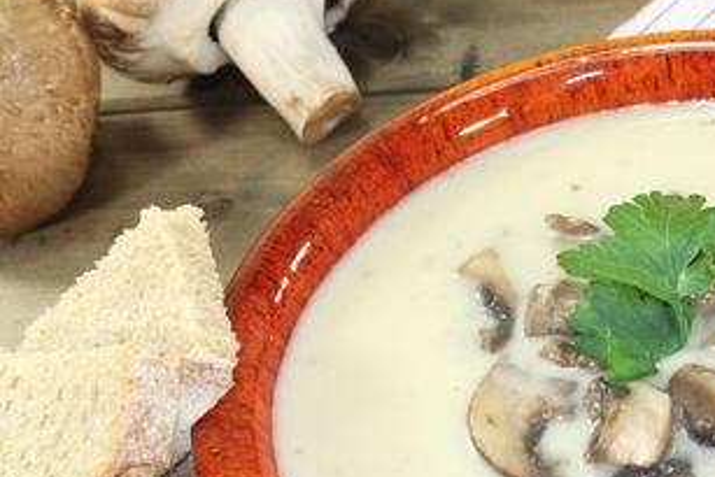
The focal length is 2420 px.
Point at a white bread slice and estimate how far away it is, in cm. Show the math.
Position in the image: (152, 310)
Opposite edges: (105, 257), (224, 392)
Span in the image = √((224 - 105)² + (392 - 257)²) = 180 px
Real span ≈ 4.1 cm
Depth = focal length × real span / span in the image = 2420 × 4.1 / 180 = 55.1 cm
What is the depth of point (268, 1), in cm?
68.8
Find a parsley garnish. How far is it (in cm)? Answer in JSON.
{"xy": [653, 278], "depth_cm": 51.9}
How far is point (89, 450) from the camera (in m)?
0.524
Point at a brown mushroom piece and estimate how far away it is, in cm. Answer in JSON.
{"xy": [518, 419], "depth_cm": 51.3}
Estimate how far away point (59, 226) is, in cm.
69.2
